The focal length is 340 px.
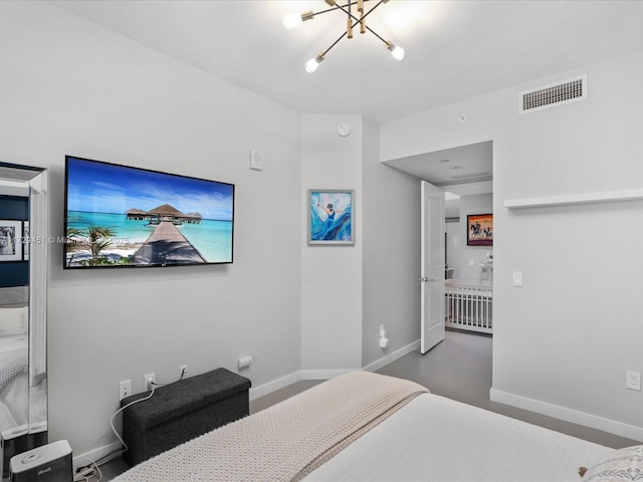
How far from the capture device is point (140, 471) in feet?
3.63

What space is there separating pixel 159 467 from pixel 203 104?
2.39 meters

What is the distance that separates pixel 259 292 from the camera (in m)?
3.06

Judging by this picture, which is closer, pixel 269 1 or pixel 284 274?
pixel 269 1

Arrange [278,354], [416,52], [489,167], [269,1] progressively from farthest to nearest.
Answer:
[489,167] → [278,354] → [416,52] → [269,1]

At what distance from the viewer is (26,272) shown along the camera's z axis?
1.73 meters

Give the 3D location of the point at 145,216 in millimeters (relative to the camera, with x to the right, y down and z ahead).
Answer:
(-1161, -162, 2254)

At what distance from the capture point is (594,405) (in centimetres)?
251

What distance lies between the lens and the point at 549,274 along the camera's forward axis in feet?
8.90

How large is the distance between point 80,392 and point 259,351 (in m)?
1.35

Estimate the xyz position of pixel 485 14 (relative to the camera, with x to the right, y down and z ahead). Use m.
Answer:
(0.97, -1.33, 2.01)

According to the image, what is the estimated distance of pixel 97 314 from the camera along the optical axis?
2.10 meters

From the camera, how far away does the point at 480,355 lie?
4.16 meters

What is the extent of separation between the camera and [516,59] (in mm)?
2502

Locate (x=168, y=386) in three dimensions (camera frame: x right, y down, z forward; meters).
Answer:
(-1.03, 0.98, 2.30)

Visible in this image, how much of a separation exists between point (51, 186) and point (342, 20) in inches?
76.6

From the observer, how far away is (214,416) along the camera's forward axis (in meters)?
2.24

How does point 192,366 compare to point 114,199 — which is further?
point 192,366

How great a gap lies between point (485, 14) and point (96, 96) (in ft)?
7.83

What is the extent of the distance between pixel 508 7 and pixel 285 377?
326 cm

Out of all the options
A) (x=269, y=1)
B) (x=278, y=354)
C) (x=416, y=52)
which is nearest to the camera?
(x=269, y=1)

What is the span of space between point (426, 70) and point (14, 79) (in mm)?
2635

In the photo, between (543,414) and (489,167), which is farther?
(489,167)
